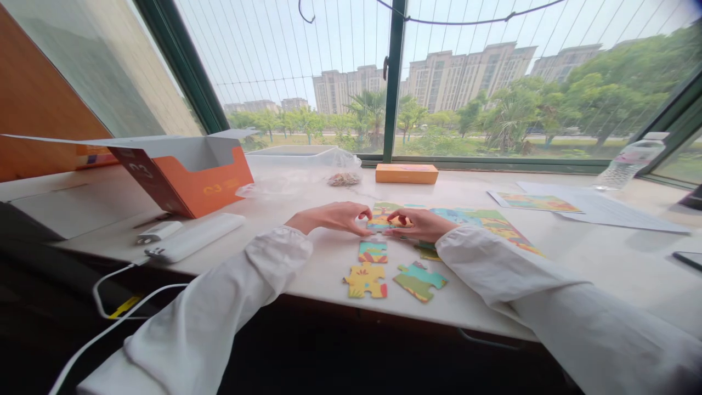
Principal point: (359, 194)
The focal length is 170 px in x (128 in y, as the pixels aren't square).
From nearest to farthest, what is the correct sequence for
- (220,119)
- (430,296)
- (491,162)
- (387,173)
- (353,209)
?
(430,296)
(353,209)
(387,173)
(491,162)
(220,119)

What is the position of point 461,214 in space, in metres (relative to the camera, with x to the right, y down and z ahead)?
(0.254, 0.066, 0.432)

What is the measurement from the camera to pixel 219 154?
529 millimetres

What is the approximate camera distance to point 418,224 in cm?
32.8

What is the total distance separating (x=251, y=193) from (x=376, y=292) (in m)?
0.430

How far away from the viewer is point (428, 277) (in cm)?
26.0

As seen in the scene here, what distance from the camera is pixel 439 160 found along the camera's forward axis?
0.829 m

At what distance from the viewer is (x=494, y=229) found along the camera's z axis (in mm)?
369

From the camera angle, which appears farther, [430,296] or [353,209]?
[353,209]

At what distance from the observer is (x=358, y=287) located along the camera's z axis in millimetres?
248

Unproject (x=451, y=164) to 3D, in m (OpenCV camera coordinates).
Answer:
(0.430, -0.190, 0.818)

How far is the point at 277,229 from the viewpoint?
10.68 inches

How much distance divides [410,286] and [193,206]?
1.762 feet

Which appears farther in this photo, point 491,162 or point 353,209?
point 491,162

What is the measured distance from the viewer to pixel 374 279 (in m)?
0.259

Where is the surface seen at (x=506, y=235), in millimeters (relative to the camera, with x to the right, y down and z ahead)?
(294, 110, 349)

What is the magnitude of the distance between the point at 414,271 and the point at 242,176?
564 mm

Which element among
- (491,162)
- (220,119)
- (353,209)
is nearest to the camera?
(353,209)

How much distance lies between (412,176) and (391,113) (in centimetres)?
35.0

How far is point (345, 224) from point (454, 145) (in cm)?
578.4

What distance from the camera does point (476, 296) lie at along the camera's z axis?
232 mm

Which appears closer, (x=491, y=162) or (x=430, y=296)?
(x=430, y=296)

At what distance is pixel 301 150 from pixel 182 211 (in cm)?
45.1
